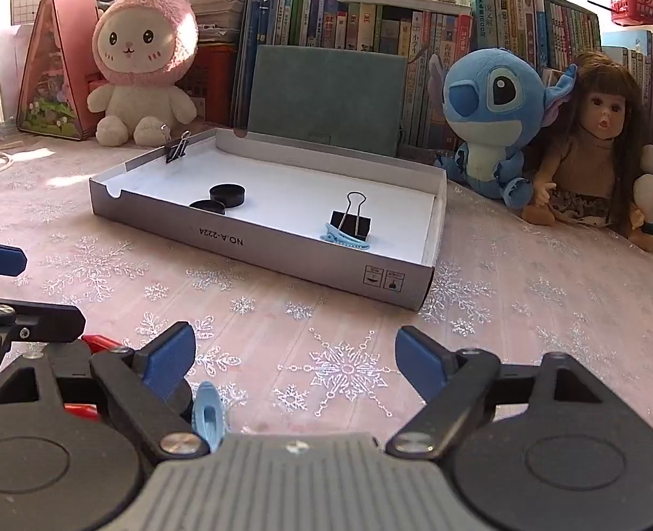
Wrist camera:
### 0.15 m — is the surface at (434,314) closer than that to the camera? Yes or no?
No.

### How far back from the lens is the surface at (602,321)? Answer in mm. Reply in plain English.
The distance from the camera to the surface at (602,321) is 275 mm.

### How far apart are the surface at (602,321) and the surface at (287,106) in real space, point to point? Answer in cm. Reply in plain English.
The Euclidean distance from the surface at (602,321) to the surface at (287,106) measures 46.5 cm.

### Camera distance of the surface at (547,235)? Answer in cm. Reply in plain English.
Looking through the camera, the surface at (547,235) is about 39.6 cm away.

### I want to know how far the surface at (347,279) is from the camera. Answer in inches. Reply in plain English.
Looking through the camera, the surface at (347,279) is about 10.6 in away.

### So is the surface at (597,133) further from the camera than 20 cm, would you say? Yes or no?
Yes.

